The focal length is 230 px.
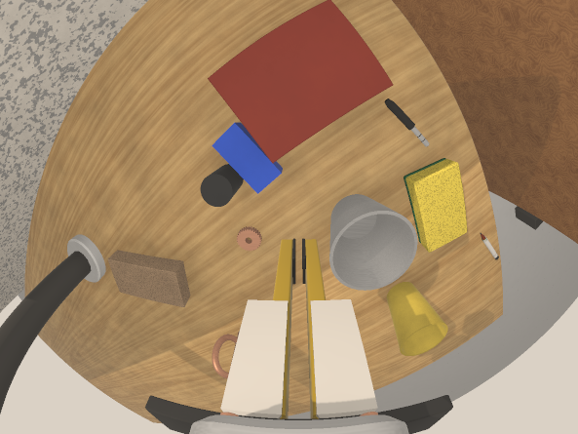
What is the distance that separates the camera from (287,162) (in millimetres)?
246

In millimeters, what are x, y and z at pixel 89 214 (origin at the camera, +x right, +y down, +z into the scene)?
(-317, -4, 277)

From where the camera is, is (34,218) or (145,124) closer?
(145,124)

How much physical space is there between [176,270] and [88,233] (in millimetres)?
195

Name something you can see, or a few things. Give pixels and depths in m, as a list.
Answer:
- block (247, 157): 0.220 m
- sponge (437, 203): 0.228 m
- box (300, 79): 0.178 m
- gear (251, 235): 0.272 m
- plug (405, 120): 0.213 m
- cup (369, 243): 0.261 m

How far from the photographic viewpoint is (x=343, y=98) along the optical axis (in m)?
0.183

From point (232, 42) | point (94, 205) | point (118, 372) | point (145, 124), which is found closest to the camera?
point (232, 42)

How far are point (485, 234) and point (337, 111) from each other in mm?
306

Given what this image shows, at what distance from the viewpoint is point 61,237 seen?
0.981 feet

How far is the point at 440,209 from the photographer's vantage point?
0.756 feet

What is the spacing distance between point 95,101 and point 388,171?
15.36 inches

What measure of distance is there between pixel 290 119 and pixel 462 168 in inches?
8.97

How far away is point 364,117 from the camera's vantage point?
0.224 m

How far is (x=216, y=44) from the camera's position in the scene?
0.194 m

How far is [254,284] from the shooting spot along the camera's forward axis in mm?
312

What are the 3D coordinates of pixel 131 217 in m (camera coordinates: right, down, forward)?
(-0.221, 0.001, 0.277)

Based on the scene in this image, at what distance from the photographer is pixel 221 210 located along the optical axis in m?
0.270

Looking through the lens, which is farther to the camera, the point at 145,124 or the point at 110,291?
the point at 110,291
